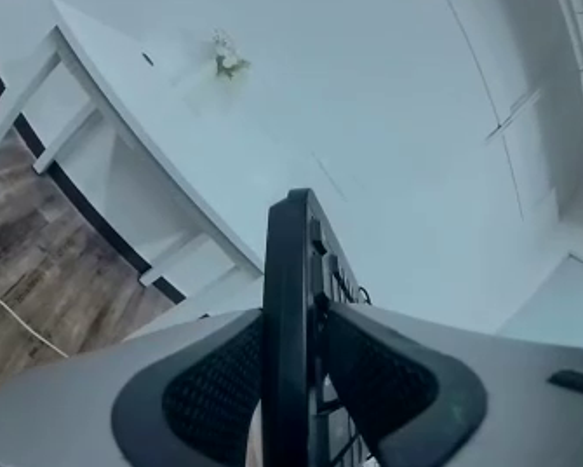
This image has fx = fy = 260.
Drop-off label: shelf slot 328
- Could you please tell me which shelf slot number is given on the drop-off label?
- Slot 328
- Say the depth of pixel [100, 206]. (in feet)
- 3.9 ft
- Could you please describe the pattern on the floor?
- The floor has a brownish wood-grain plank pattern.
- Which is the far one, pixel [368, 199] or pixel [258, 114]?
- pixel [368, 199]
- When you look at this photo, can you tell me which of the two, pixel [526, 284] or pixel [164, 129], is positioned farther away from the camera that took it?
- pixel [526, 284]
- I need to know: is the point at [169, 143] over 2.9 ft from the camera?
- no
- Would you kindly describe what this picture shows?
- A gripper with dark, textured finger pads holds a black object with keys along one side, with white surfaces, a small white and green flower-like item and a brown floor in the background.
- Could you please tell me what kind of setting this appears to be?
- It appears to be an indoor room with large white surfaces.
